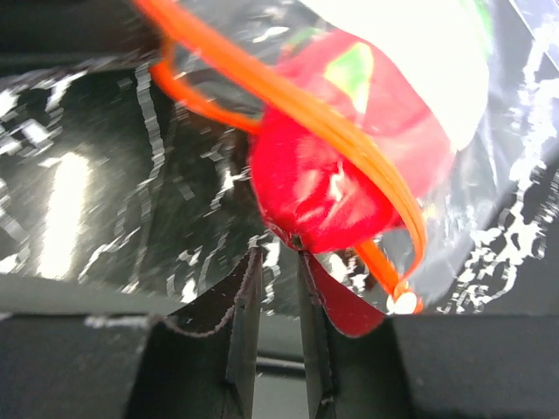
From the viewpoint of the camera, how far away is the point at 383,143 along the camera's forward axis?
5.12 inches

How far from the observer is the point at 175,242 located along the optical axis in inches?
8.19

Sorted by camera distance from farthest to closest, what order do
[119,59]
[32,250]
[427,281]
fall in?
[427,281], [32,250], [119,59]

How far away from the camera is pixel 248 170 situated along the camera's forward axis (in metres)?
0.215

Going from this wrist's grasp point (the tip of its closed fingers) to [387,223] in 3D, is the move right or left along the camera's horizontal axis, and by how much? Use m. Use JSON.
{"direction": "right", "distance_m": 0.044}

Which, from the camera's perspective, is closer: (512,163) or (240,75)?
(240,75)

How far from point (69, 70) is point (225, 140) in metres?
0.101

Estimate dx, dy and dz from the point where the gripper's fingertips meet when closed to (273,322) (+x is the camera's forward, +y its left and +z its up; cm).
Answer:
(7.9, 0.4, -5.4)

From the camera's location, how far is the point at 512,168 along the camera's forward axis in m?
0.257

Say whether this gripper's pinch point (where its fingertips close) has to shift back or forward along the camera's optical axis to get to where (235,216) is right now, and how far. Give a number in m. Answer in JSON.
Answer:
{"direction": "forward", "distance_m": 0.065}

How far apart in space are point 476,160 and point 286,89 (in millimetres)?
190

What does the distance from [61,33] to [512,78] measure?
0.281m

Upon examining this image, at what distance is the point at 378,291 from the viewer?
0.242 meters

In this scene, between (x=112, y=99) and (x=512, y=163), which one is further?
(x=512, y=163)

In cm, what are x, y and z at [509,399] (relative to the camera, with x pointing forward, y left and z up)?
(2.9, -2.0, -1.6)

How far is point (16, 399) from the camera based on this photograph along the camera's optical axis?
29mm

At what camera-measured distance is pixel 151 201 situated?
202mm

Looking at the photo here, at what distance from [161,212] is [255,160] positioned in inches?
3.62

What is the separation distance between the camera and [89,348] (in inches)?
1.27

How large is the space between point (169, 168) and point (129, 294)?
0.262 feet

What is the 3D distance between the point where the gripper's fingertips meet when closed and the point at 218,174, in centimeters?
8.3

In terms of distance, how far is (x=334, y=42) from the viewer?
138 mm

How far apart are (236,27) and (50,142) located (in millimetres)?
125

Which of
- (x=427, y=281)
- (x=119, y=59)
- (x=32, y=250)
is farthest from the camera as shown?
(x=427, y=281)

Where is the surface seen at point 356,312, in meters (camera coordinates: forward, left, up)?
(0.082, -0.018, -0.024)

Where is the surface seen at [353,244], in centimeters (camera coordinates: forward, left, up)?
(13.9, -2.9, -1.3)

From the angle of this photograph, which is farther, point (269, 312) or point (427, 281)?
point (427, 281)
